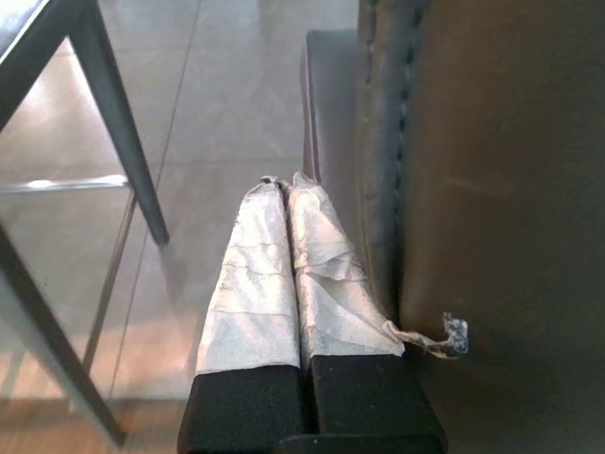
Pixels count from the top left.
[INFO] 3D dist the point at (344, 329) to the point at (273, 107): 120.5 cm
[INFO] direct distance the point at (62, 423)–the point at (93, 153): 63.5 cm
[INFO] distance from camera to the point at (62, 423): 72.3 cm
